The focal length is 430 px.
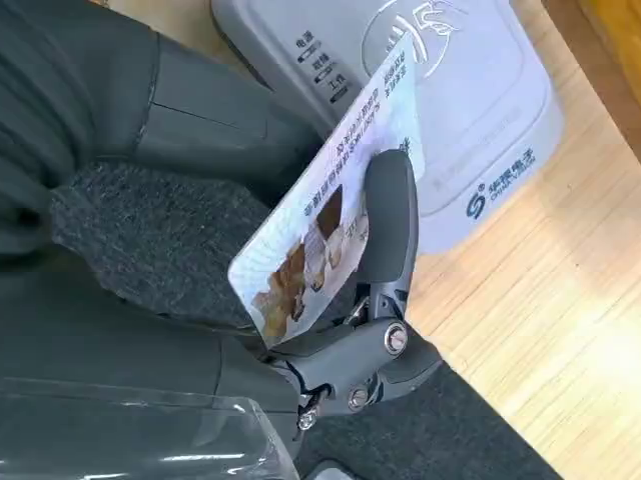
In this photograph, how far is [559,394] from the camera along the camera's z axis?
24.3 cm

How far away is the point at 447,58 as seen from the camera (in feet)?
0.470

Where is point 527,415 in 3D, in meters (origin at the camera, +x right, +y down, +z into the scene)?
(0.119, 0.101, 0.240)

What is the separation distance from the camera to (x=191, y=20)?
0.155m

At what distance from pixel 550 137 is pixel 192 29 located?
0.139m

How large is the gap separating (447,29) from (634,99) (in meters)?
0.107

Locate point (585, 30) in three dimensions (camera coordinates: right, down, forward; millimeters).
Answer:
(111, -88, 174)

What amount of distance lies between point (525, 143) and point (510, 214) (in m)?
0.051

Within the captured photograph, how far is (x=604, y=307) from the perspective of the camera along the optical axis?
0.234m

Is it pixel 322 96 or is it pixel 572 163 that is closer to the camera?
pixel 322 96

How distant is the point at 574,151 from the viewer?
20.3 cm

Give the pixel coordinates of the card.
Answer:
(339, 194)

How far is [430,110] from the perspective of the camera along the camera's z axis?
146 millimetres

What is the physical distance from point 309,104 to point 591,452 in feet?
0.928

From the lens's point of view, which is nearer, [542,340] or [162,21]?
[162,21]

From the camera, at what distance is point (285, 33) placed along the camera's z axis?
131 millimetres

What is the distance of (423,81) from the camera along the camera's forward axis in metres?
0.143
